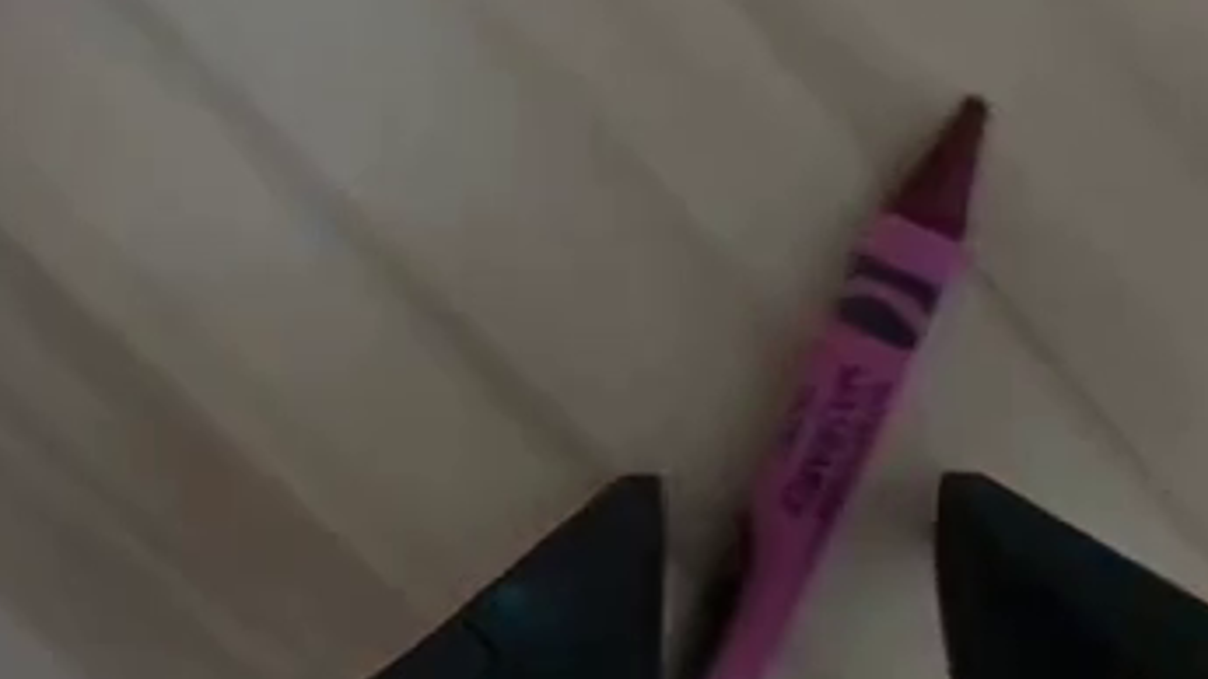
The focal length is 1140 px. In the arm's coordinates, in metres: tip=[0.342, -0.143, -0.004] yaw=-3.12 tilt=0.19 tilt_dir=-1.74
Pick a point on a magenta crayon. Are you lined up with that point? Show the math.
Magenta crayon: at (831, 439)
Where the gripper would land: (809, 508)
Gap right in the picture: about 0.001 m
Gap up in the picture: about 0.008 m
Picture right, in the arm's axes = (cos(yaw), sin(yaw)) = (cos(-3.12), sin(-3.12)) = (-1.000, -0.022)
Picture up, in the arm's axes = (-sin(yaw), cos(yaw)) = (0.022, -1.000)
Move = gap right * picture right + gap up * picture up = 0.001 * (-1.000, -0.022) + 0.008 * (0.022, -1.000) = (-0.001, -0.008) m
Goal = tip + move = (0.342, -0.143) + (-0.001, -0.008) = (0.341, -0.151) m
Length of the move = sqrt((-0.001)^2 + (-0.008)^2) = 0.008 m
Lined up (within 0.02 m)? 0.008 < 0.02, so yes
